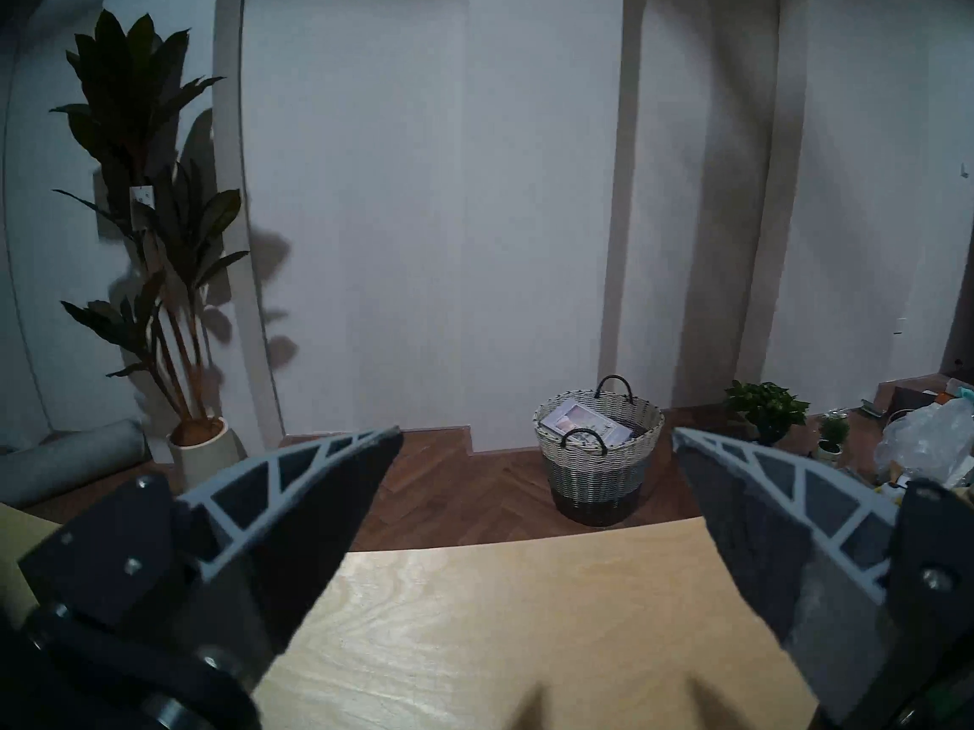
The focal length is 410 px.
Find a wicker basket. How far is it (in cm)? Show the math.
Location: (598, 455)
Opposite edges: (546, 467), (659, 437)
Size in pixels = √((659 − 546)² + (467 − 437)²) = 117 px
Actual size ≈ 34.9 cm
Depth = focal length × actual size / size in pixels = 410 × 34.9 / 117 = 122.3 cm
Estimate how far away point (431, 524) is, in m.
1.257
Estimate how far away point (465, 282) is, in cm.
142.2
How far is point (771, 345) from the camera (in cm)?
174.5
